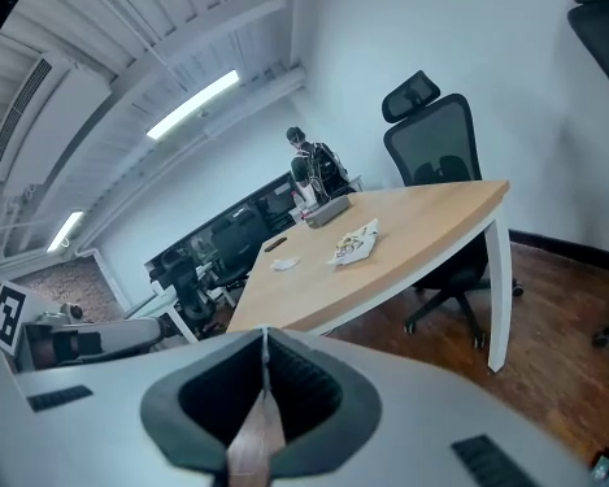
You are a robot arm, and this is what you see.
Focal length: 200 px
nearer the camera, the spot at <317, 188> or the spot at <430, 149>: The spot at <430, 149>
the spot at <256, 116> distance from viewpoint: 2.91 metres
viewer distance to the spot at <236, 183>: 3.12 metres
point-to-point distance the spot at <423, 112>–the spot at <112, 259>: 5.28 metres
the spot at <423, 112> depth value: 0.85 metres
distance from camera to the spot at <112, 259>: 2.99 metres
